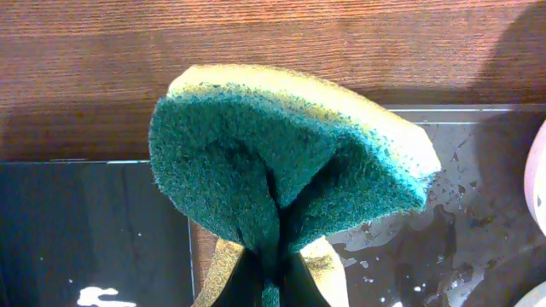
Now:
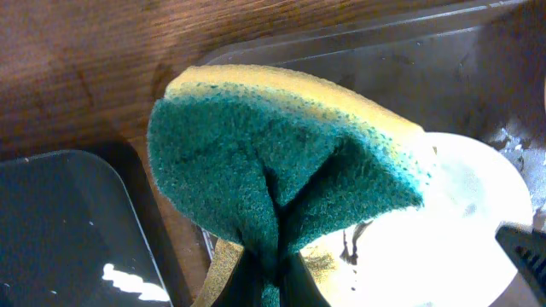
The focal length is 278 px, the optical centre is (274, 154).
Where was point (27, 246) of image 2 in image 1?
[80, 234]
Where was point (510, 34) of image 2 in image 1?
[499, 131]
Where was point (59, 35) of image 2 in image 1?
[160, 75]
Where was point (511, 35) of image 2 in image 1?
[500, 132]
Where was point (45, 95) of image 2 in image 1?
[135, 116]
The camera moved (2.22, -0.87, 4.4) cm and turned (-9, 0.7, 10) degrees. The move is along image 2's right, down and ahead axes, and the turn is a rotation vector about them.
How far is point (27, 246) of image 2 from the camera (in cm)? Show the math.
Match in image 1: (80, 234)
Lens distortion: small
Corrected for the turn = (80, 234) rotated by (9, -0.7, -10) degrees = (96, 220)
Shift in x = 96 - 27 = 69 px
Pixels from centre = 96 - 274 = -178 px
Depth = (focal length × move right - pixels from centre × move ahead) / shift = (278 × 2.22 - (-178) × 4.4) / 69 = (617.16 - (-783.2)) / 69 = 1400.36 / 69 = 20.3 cm
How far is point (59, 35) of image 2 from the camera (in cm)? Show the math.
Match in image 1: (160, 75)
Lens distortion: small
Corrected for the turn = (160, 75) rotated by (9, -0.7, -10) degrees = (133, 48)
Shift in x = 133 - 59 = 74 px
Pixels from centre = 133 - 274 = -141 px
Depth = (focal length × move right - pixels from centre × move ahead) / shift = (278 × 2.22 - (-141) × 4.4) / 74 = (617.16 - (-620.4)) / 74 = 1237.56 / 74 = 16.7 cm
